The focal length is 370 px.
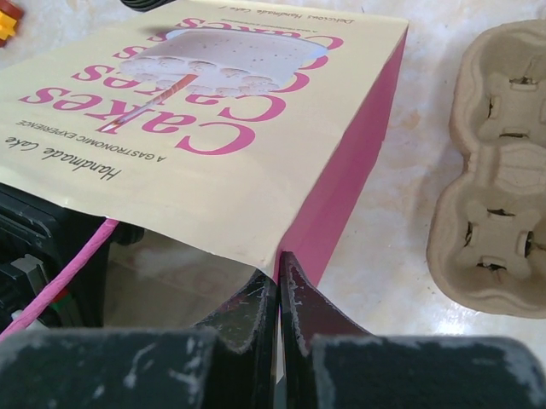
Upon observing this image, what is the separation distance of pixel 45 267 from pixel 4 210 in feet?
0.082

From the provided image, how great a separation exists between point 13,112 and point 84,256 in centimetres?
8.9

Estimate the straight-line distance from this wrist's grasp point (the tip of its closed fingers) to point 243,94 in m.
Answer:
0.085

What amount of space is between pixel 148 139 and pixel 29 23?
20.25 inches

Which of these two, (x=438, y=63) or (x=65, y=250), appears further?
(x=438, y=63)

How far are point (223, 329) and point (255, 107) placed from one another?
12.0 centimetres

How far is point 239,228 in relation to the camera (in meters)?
0.120

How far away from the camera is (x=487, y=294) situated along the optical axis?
261 mm

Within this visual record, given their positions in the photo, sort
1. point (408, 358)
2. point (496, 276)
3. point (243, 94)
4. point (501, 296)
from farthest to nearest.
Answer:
point (496, 276) > point (501, 296) > point (243, 94) > point (408, 358)

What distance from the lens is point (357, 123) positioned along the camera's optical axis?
179 mm

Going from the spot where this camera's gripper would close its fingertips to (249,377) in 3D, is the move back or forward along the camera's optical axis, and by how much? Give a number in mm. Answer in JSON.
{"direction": "back", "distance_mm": 102}

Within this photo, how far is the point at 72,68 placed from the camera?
0.209 metres

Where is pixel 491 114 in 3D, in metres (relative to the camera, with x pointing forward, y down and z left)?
(0.300, -0.076, -0.184)

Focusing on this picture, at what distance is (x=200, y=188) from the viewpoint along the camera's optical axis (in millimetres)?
133

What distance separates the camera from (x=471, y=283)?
0.277 m

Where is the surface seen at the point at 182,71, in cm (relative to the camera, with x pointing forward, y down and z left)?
(20.3, -7.2, 4.9)

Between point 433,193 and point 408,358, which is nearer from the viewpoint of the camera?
point 408,358

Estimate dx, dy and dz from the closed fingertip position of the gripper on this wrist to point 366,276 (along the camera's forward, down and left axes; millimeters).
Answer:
(211, 50, -89)

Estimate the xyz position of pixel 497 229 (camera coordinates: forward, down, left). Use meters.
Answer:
(0.295, 0.021, -0.187)

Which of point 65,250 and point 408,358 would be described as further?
point 65,250

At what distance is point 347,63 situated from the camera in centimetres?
20.9

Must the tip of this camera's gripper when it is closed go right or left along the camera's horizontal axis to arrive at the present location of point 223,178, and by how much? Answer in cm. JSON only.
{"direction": "left", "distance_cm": 2.1}

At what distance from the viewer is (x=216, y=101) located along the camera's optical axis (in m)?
0.177

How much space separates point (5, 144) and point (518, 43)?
0.325 m

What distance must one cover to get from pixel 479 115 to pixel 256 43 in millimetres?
185

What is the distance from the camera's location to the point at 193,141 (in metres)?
0.153

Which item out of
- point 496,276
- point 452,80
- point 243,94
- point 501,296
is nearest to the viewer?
point 243,94
